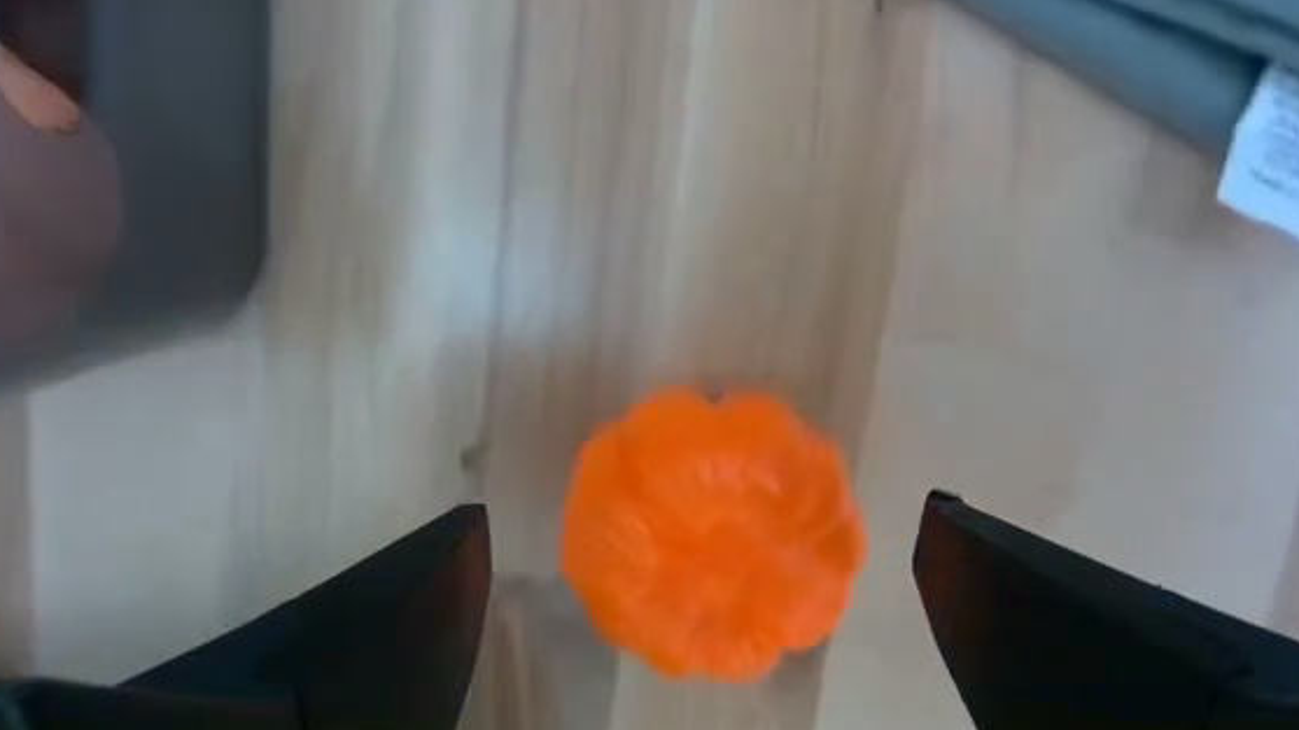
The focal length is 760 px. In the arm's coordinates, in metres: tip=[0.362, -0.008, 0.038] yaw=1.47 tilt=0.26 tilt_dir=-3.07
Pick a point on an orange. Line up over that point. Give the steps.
Orange: pixel (717, 535)
Spot straight below the gripper: (696, 523)
Offset right in the picture ≈ 0.003 m
Offset up in the picture ≈ -0.002 m
Picture right, in the arm's axes = (cos(yaw), sin(yaw)) = (cos(1.47), sin(1.47)) = (0.101, 0.995)
Picture up, in the arm's axes = (-sin(yaw), cos(yaw)) = (-0.995, 0.101)
Move = offset right × picture right + offset up × picture up = 0.003 × (0.101, 0.995) + (-0.002) × (-0.995, 0.101) = (0.002, 0.003) m
Target = tip + move = (0.362, -0.008) + (0.002, 0.003) = (0.364, -0.005) m
Distance to move = √(0.002² + 0.003²) = 0.004 m
Lined up before moving (within 0.02 m)? 0.004 < 0.02, so yes
